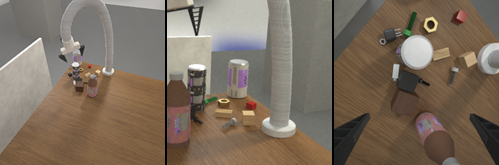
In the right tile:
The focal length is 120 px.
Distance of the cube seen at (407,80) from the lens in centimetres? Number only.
29.3
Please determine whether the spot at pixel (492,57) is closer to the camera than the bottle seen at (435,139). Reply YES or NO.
NO.
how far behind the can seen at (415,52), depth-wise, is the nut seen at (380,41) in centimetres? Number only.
10.3
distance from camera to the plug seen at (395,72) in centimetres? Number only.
32.0
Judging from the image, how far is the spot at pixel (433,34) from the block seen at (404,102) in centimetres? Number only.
19.2
